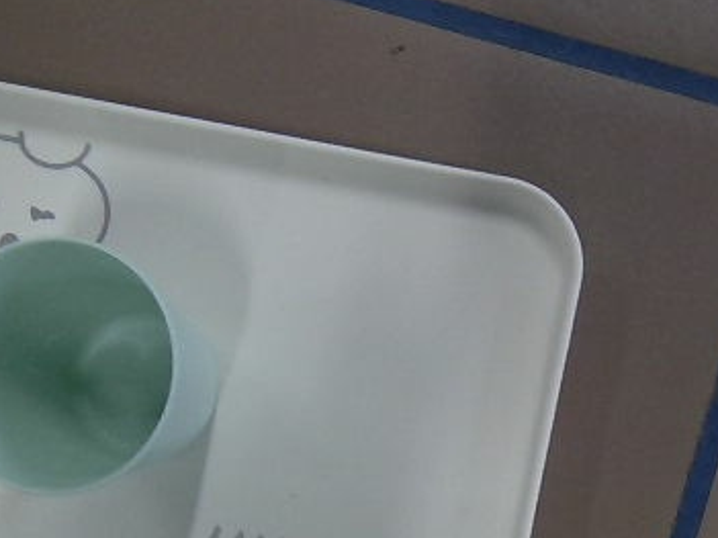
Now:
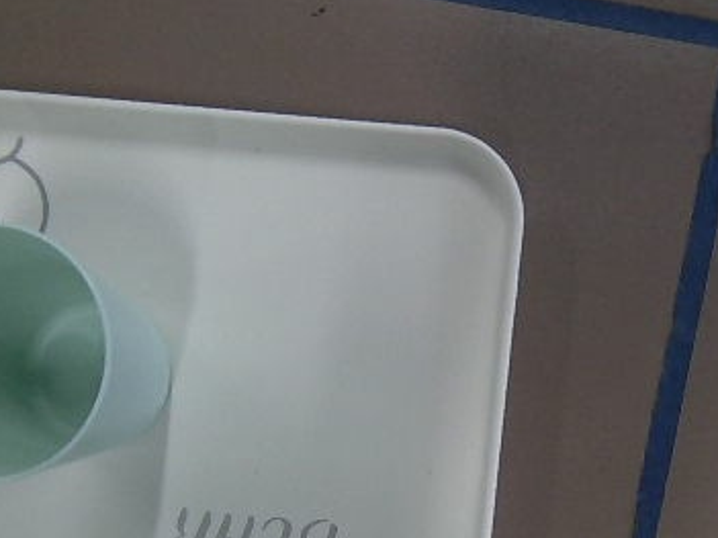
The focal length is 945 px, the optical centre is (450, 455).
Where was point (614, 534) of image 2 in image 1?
out of view
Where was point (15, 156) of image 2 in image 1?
[81, 162]
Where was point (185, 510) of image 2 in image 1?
[218, 528]
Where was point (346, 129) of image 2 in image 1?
[414, 168]
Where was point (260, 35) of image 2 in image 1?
[336, 66]
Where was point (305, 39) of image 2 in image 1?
[380, 75]
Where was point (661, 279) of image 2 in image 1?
[708, 344]
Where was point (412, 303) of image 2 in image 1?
[462, 345]
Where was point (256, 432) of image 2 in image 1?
[297, 457]
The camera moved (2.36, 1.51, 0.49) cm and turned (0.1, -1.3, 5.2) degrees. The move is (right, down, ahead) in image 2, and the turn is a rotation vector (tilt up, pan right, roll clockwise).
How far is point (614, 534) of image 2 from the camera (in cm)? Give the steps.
Match in image 1: out of view, so can't triangulate
Depth: about 35.7 cm
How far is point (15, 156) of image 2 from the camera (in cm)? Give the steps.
Match in image 1: (81, 162)
Lens distortion: small
With the camera's turn undone = (81, 162) rotated by (-0.1, 1.3, -5.2) degrees = (81, 200)
Disparity in x = 81 - 15 = 66 px
Pixels from centre = 81 - 450 = -369 px
Depth = (focal length * move right - pixels from centre * move ahead) / disparity = (945 * 2.36 - (-369) * 0.49) / 66 = (2230.2 - (-180.81)) / 66 = 2411.01 / 66 = 36.5 cm
